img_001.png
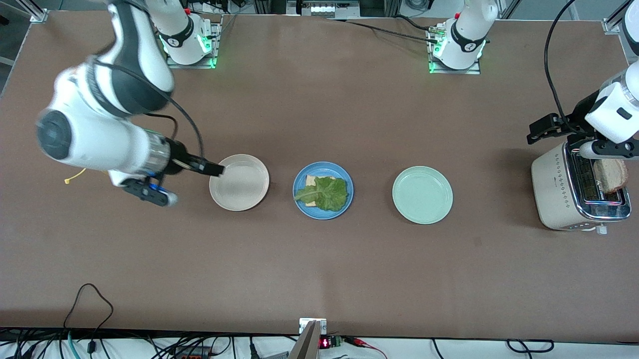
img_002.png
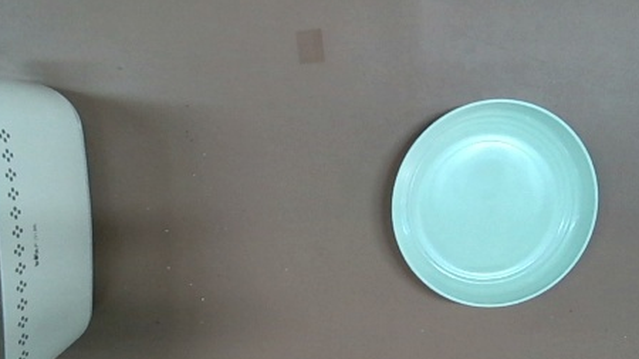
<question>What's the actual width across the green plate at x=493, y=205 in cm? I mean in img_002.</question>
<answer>20.1 cm</answer>
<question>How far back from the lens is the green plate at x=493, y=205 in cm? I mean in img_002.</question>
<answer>53.7 cm</answer>
